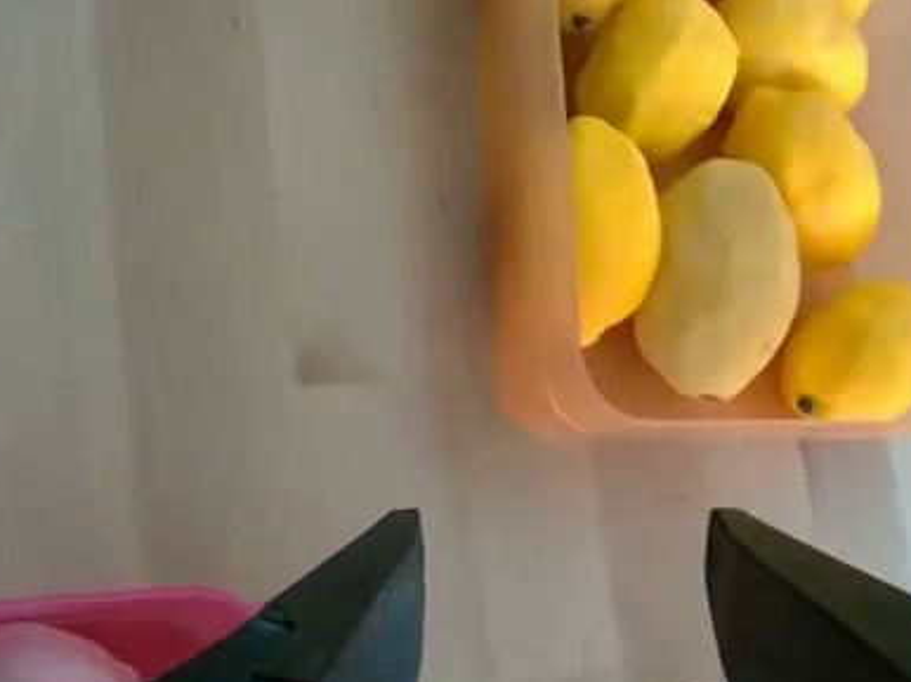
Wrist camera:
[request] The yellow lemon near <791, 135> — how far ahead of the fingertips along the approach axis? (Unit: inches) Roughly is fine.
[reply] 8in
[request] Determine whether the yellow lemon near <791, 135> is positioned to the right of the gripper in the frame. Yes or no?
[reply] yes
